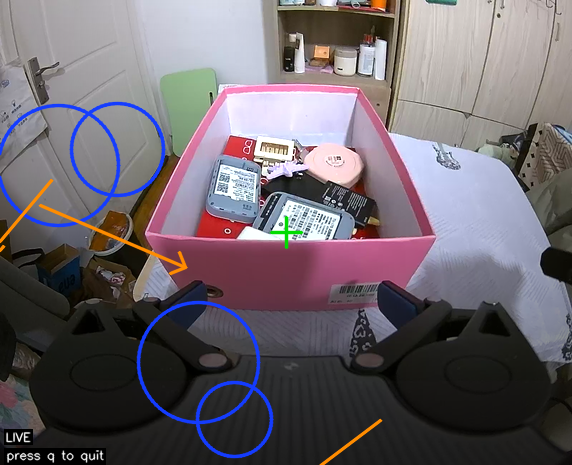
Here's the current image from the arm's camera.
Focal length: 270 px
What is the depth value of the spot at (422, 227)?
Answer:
Approximately 18.8 cm.
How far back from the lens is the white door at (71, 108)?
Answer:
Approximately 79.6 cm.
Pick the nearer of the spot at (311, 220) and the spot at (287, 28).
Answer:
The spot at (311, 220).
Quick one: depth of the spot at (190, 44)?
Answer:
Approximately 119.7 cm.
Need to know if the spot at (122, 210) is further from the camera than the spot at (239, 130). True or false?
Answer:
True.
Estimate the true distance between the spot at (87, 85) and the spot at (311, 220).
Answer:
Approximately 125.8 cm.
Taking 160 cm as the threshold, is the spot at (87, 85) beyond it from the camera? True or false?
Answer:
False.
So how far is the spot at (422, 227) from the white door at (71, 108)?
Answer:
Approximately 129.3 cm.
